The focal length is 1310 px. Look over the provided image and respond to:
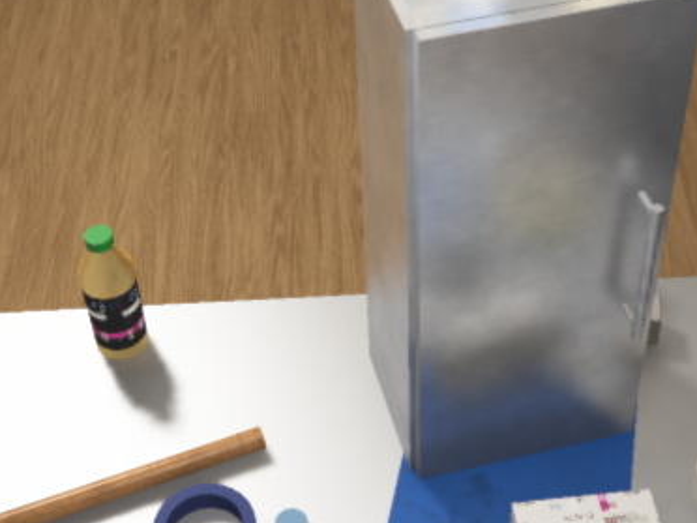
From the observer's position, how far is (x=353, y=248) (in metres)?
2.875

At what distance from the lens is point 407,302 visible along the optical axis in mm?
1166

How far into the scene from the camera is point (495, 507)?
4.265ft

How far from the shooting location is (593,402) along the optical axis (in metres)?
1.306

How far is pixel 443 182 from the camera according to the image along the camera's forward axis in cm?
105.6

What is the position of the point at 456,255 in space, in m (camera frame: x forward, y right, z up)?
(1.117, 0.092, 0.005)

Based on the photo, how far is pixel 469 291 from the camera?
3.776 ft

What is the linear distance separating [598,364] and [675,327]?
234 mm

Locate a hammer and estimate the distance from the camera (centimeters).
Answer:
(81,497), 129.9 centimeters

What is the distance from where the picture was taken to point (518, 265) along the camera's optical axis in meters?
1.143

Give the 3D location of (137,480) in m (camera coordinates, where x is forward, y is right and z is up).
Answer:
(1.313, -0.212, -0.220)

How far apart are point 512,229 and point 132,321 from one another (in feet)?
1.650

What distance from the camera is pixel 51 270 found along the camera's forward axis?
2862 millimetres
